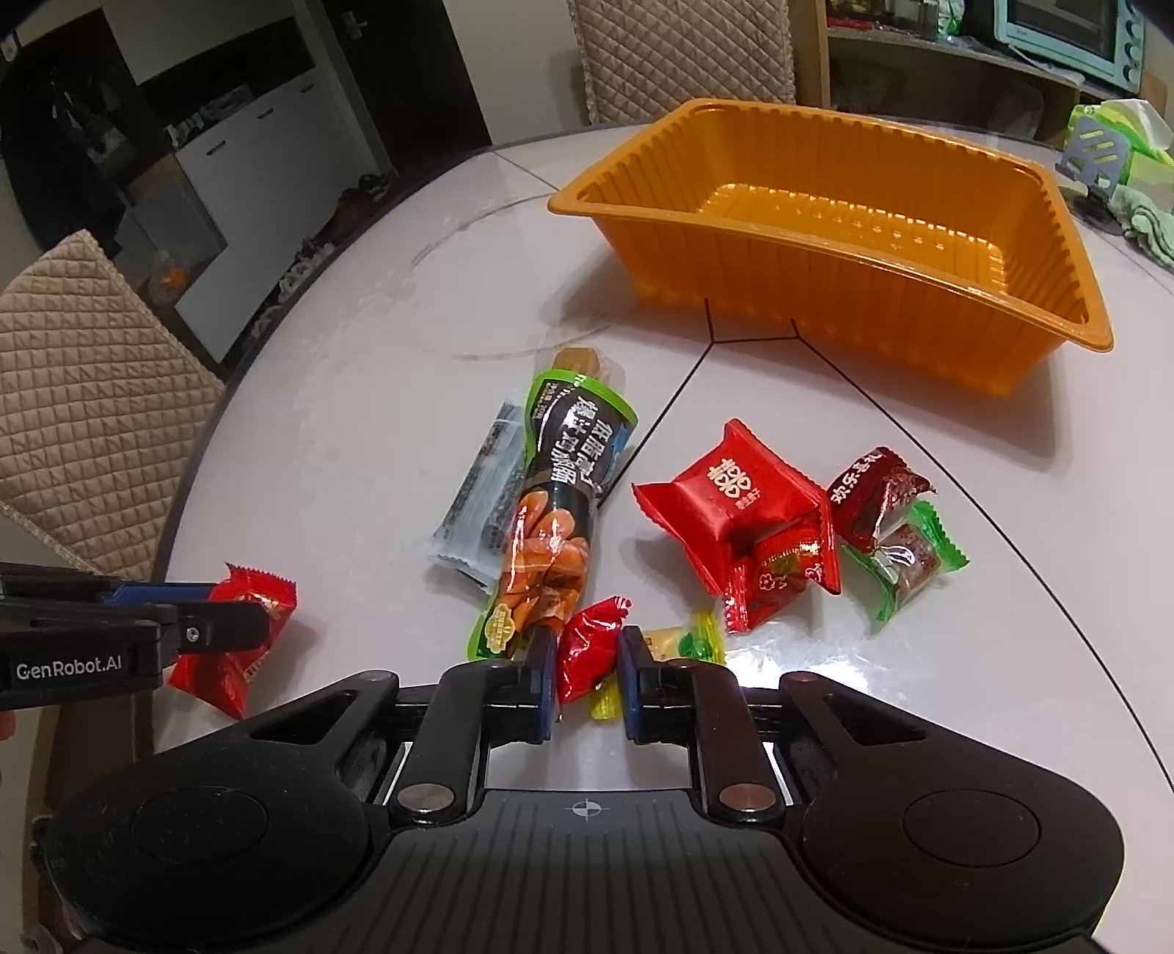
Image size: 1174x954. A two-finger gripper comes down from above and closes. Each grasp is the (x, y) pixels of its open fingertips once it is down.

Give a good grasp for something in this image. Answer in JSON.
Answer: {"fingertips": [[616, 524], [850, 549]]}

